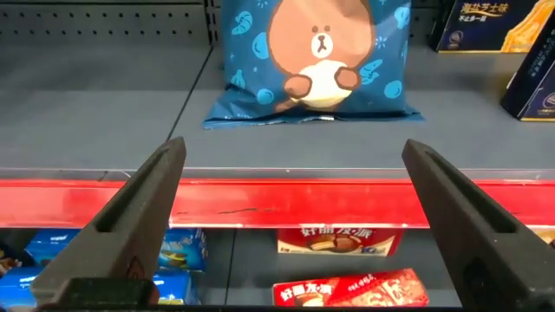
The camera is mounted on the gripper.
Seen from the camera, of the surface at (246, 87) and the surface at (61, 276) the further one is the surface at (246, 87).
Seen from the camera, of the surface at (134, 29) and the surface at (80, 185) the further one is the surface at (134, 29).
Seen from the camera, of the surface at (323, 144) and the surface at (405, 300) the further one is the surface at (405, 300).
The surface at (179, 126) sits 280 millimetres from the camera.
The estimated distance from the surface at (61, 276) to the surface at (179, 126) is 229 millimetres.
